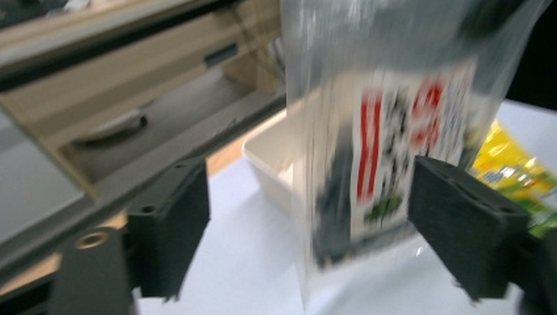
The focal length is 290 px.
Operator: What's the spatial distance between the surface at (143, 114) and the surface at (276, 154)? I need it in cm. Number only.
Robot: 166
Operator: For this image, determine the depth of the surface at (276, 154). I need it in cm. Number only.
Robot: 44
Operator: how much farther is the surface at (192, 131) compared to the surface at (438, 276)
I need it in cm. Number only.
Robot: 136
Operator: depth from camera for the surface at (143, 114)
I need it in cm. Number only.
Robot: 183
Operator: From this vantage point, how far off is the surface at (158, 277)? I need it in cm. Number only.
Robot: 7
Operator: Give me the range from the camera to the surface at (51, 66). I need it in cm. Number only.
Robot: 106
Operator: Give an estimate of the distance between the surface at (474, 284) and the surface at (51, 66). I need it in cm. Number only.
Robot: 139
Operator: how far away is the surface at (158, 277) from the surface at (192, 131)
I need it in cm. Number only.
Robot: 168
